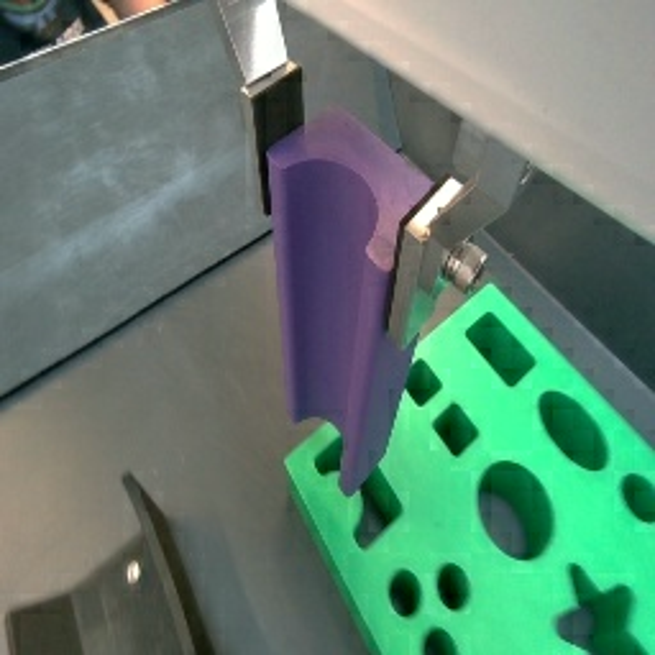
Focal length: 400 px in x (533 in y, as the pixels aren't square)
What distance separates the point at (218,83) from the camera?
Close to 450mm.
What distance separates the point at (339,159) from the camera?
Close to 136mm.
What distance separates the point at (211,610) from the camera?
Close to 300mm.
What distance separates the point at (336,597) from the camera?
Close to 301mm.
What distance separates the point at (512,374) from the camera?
Close to 363mm.
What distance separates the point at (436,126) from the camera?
Close to 485mm.
